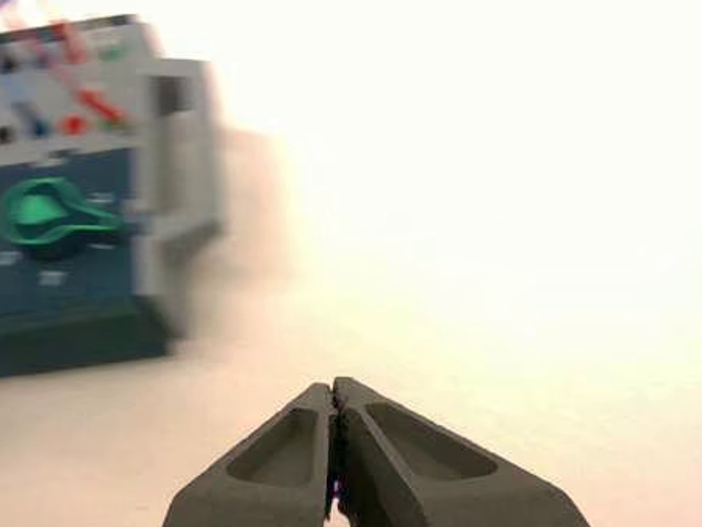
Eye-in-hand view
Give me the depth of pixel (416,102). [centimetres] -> Looks like 51.1 centimetres.
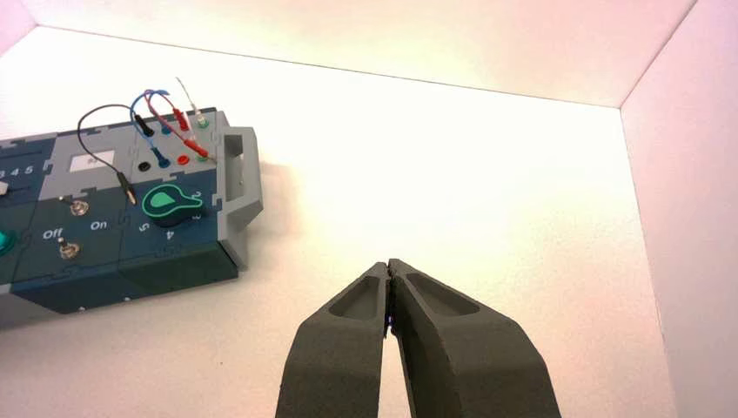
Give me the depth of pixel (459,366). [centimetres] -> Looks like 7.1 centimetres.
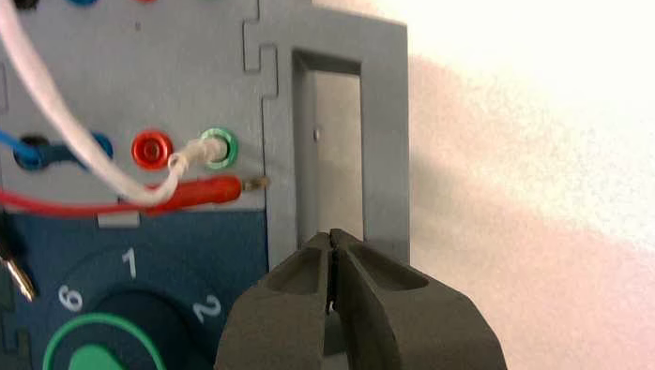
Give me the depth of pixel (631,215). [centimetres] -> Looks like 21.1 centimetres.
